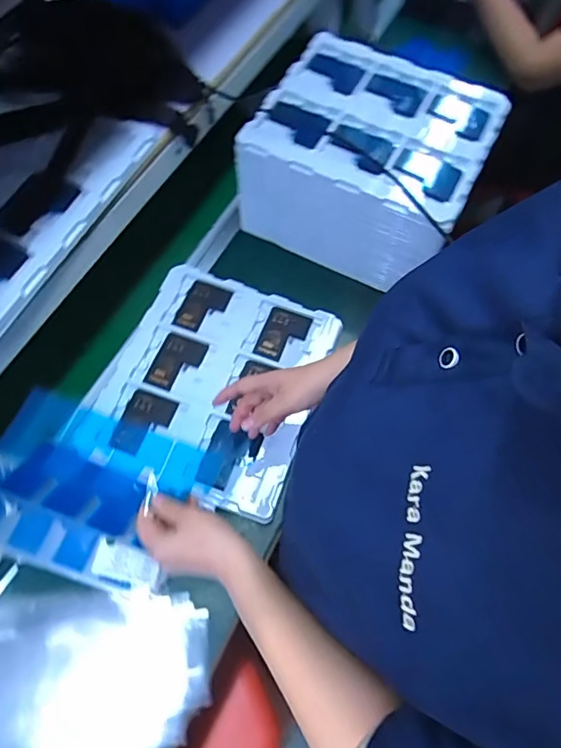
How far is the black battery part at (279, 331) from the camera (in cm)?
73.5
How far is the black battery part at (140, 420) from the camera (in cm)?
67.1
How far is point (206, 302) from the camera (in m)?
0.742
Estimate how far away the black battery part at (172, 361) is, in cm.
71.0
